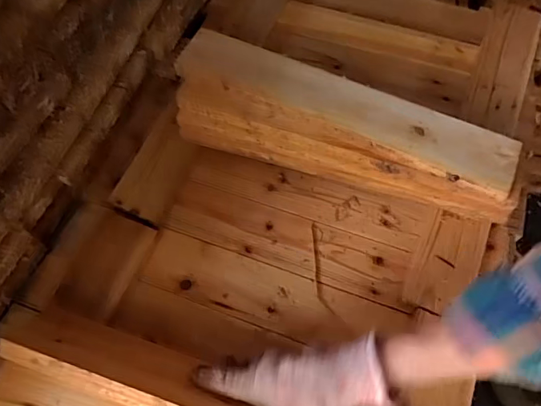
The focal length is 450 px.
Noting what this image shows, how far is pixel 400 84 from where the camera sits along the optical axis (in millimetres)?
662

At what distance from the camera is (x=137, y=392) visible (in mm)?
390

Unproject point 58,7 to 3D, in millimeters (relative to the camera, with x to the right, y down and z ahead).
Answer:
(-225, -208, 478)

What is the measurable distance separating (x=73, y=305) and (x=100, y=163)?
192mm

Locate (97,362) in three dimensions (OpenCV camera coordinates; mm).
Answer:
(-157, 146, 408)

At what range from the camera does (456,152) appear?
491 mm

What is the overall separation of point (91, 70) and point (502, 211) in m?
0.52

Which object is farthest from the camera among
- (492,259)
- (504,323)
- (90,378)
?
(492,259)

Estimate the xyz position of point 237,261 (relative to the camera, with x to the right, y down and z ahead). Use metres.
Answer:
(-0.039, 0.070, 0.538)

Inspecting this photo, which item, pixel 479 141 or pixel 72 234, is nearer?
pixel 479 141

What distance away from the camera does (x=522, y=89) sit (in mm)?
631

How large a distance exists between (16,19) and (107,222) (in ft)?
0.79

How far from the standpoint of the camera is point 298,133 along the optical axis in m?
0.53

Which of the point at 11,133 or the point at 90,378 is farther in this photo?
the point at 11,133

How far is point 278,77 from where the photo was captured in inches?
21.46

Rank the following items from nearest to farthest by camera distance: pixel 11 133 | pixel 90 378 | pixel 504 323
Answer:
pixel 504 323 → pixel 90 378 → pixel 11 133

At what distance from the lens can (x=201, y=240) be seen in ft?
1.81

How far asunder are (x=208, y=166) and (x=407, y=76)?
32.8 cm

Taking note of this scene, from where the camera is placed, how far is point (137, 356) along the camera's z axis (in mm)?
437

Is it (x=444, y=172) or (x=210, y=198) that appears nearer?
(x=444, y=172)

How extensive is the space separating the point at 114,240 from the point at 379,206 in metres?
0.33

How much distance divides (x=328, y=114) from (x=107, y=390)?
0.36m

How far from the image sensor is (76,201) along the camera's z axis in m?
0.57
